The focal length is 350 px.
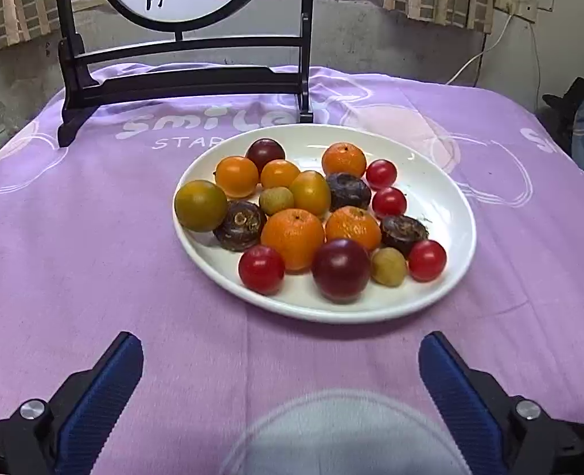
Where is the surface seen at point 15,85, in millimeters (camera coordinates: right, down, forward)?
(-1031, -577, 927)

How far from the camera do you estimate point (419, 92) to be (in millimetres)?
533

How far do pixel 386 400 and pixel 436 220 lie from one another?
177 mm

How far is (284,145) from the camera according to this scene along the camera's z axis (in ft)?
1.230

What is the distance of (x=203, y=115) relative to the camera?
1.491ft

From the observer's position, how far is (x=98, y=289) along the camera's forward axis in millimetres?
246

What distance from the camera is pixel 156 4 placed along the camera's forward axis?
378 millimetres

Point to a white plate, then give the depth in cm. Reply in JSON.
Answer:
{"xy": [449, 207], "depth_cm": 30.8}

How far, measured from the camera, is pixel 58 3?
331 millimetres

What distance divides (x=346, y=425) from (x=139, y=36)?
1.174 meters

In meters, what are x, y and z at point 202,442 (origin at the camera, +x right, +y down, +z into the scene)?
(-0.051, 0.119, 0.175)

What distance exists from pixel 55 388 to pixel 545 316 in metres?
0.386

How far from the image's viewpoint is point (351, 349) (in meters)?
0.225

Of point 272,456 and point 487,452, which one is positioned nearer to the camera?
point 487,452

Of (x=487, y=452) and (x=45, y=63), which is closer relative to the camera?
(x=487, y=452)

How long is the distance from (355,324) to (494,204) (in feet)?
0.744

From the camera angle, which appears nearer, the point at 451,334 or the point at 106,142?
the point at 451,334

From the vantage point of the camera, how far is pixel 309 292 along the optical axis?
0.248m

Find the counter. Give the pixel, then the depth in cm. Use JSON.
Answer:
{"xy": [56, 253], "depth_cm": 26.7}
